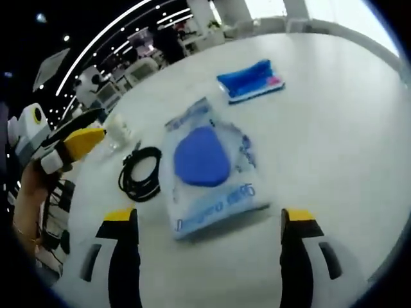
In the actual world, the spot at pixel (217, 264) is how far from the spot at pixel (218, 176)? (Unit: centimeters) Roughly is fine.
approx. 10 cm
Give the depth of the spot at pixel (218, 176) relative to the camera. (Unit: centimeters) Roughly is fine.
approx. 15 cm
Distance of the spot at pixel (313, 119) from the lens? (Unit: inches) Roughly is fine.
approx. 6 in
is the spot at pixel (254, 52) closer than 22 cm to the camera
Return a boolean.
false
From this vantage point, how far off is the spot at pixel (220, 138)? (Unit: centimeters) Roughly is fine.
approx. 19 cm
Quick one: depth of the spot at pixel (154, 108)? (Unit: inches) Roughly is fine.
approx. 15 in
